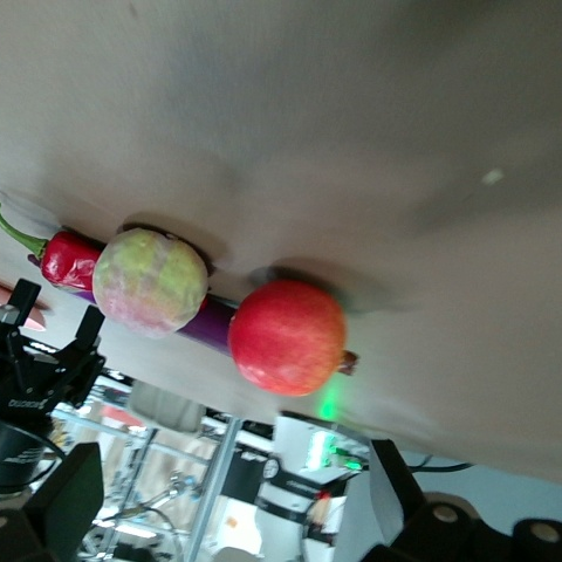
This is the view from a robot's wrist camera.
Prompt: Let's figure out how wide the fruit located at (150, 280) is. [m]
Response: Approx. 0.073 meters

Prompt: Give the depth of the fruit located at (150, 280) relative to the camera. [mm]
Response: Approx. 288 millimeters

